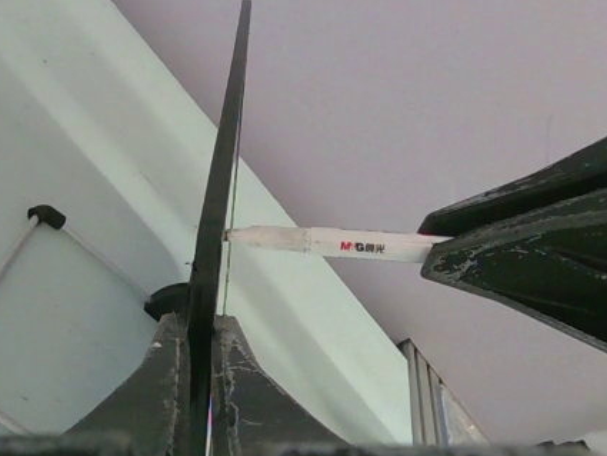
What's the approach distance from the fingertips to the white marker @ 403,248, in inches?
Roughly 2.3 in.
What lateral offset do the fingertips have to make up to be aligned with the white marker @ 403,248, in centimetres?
Something like 6.9 cm to the right.
